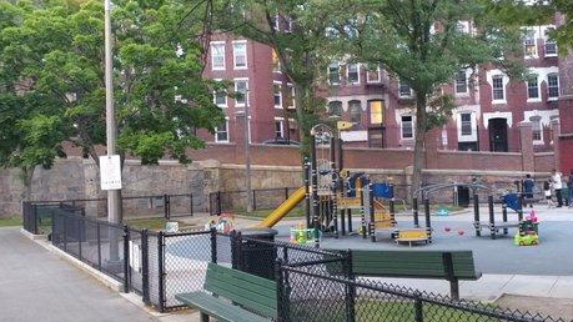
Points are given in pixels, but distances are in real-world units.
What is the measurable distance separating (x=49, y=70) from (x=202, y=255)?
10.3 metres

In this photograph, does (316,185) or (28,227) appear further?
(28,227)

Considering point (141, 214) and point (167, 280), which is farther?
point (141, 214)

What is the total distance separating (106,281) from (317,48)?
20.0 metres

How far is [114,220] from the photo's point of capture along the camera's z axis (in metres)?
16.6

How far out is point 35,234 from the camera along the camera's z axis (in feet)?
79.0

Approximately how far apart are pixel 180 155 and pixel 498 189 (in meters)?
25.4

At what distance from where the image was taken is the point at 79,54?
2456 cm

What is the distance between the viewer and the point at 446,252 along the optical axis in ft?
32.4

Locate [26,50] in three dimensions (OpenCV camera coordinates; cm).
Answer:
(-874, -372, 2338)

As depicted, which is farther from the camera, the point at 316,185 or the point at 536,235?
the point at 316,185

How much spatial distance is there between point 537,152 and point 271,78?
2119cm

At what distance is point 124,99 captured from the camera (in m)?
23.9

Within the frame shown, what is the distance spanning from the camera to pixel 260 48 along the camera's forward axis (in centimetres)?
5402

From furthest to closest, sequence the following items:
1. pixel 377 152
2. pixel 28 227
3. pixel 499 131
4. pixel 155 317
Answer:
pixel 499 131 > pixel 377 152 > pixel 28 227 > pixel 155 317

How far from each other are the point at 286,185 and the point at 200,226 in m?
13.1

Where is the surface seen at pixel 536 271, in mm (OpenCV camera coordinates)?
(4753, 2103, 13051)

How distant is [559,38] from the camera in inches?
468

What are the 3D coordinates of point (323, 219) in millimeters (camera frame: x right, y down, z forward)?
(1267, 1959, 23294)

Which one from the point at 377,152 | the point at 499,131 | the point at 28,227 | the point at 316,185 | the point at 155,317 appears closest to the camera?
the point at 155,317

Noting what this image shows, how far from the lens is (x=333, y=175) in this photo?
2203 cm

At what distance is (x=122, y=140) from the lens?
23447 mm

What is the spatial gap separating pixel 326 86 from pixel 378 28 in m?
12.2
